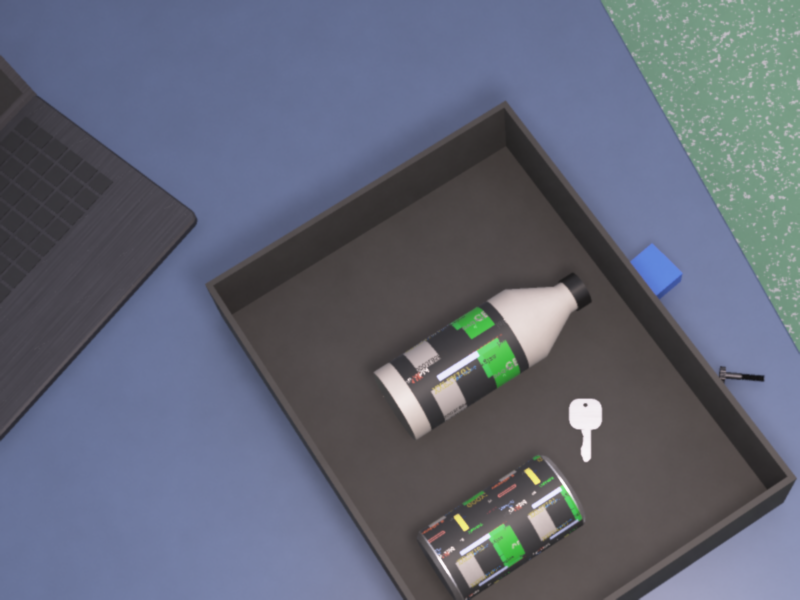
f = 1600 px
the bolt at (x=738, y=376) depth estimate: 133 cm
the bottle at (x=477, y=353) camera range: 130 cm
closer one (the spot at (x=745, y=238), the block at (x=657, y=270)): The block at (x=657, y=270)
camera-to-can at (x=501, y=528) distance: 124 cm
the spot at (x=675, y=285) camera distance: 137 cm
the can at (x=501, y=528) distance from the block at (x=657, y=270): 27 cm
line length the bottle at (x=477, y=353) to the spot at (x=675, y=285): 20 cm
